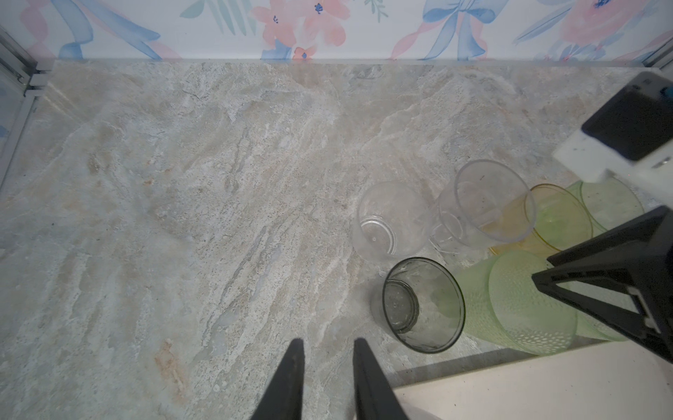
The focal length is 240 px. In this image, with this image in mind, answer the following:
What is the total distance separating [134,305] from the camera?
0.823 ft

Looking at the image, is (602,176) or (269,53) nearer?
(602,176)

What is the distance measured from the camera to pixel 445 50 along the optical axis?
45.0 cm

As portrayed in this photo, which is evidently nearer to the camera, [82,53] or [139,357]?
[139,357]

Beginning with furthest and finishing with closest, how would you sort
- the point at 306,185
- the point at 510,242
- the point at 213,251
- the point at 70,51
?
the point at 70,51 → the point at 306,185 → the point at 213,251 → the point at 510,242

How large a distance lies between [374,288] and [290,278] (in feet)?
0.33

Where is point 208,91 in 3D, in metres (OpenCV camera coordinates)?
(-0.186, -0.174, 0.357)

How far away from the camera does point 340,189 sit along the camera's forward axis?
0.32 metres

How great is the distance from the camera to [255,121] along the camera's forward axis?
1.140ft

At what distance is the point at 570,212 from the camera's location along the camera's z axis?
0.873ft

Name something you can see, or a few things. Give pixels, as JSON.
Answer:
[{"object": "smoky grey glass", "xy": [424, 305]}]

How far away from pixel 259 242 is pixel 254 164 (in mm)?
104

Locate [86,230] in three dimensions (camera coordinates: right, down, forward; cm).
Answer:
(-28.1, 1.6, 27.2)

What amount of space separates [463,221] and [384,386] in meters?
0.20

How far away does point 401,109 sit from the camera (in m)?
0.39

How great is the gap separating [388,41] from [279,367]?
49.2 centimetres

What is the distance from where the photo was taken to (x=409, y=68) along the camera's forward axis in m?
0.42

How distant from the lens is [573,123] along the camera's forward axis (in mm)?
415
